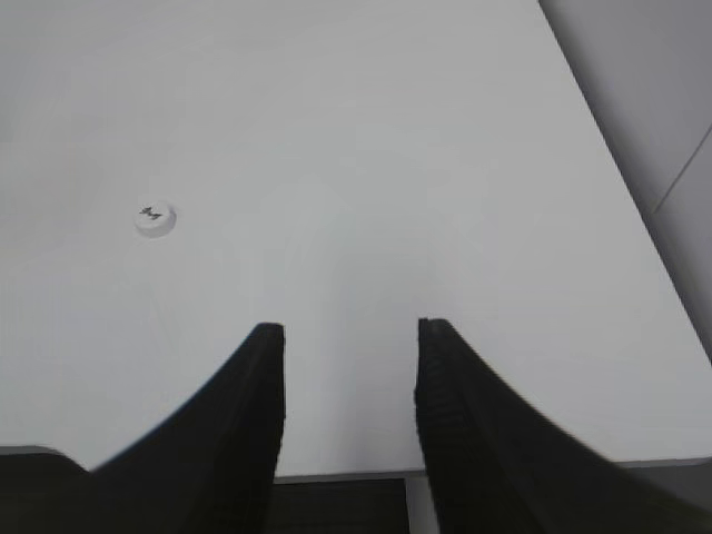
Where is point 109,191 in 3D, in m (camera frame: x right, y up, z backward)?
(-0.208, 0.046, -0.460)

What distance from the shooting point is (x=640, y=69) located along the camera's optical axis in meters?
0.52

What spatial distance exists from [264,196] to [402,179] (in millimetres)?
124

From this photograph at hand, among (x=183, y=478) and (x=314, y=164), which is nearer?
(x=183, y=478)

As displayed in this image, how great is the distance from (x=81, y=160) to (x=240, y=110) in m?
0.15

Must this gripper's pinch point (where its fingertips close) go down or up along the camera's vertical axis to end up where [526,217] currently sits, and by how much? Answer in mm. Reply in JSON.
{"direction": "up", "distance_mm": 51}

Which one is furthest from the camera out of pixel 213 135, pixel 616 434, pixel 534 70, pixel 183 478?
pixel 534 70

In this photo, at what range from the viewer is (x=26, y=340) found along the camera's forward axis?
0.38 metres

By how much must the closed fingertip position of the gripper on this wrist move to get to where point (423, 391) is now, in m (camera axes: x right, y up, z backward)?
(0.014, -0.004, 0.011)

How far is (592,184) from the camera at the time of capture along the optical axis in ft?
1.66

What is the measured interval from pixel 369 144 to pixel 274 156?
3.61 inches

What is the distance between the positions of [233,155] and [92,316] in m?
0.19

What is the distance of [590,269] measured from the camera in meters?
0.45

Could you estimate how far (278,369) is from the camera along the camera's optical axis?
10.7 centimetres

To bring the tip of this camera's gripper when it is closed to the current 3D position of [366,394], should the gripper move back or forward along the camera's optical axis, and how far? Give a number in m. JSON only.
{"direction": "forward", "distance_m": 0.247}

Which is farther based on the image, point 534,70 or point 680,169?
point 534,70

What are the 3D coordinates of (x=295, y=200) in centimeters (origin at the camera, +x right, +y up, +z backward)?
(-5.4, 4.0, -46.9)

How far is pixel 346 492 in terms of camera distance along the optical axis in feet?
1.11

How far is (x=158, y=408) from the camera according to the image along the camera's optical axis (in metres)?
0.35

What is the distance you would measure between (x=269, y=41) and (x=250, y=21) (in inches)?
1.73

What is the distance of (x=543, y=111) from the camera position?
568 mm

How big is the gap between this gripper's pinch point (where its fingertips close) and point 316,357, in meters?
0.27

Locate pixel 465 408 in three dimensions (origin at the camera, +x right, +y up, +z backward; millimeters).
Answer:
(16, -24, -83)

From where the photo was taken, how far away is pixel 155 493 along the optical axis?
63 mm

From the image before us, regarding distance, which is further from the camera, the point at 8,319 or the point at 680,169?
the point at 680,169

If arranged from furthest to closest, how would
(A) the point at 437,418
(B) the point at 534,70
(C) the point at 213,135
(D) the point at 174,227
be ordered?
(B) the point at 534,70
(C) the point at 213,135
(D) the point at 174,227
(A) the point at 437,418

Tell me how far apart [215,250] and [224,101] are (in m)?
0.18
